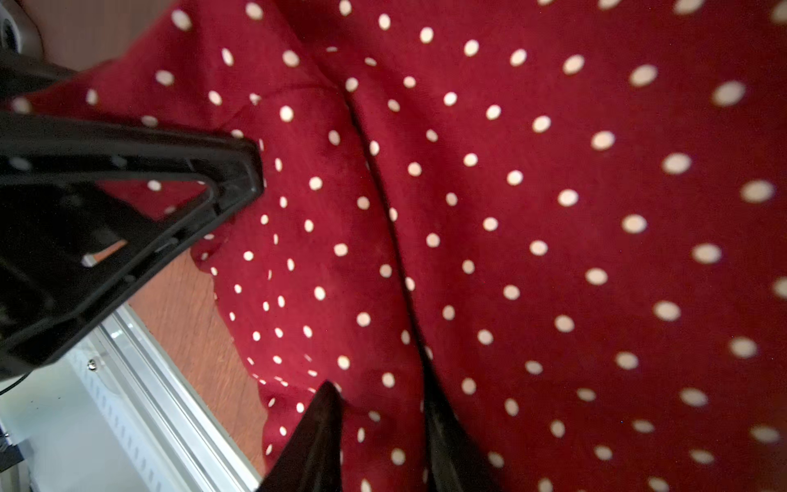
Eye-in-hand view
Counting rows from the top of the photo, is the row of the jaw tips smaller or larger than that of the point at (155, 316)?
Larger.
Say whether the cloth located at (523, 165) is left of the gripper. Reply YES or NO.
NO.
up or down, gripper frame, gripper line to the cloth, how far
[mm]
up by 73
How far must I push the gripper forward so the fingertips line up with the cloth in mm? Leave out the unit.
11
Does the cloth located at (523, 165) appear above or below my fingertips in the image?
Above.
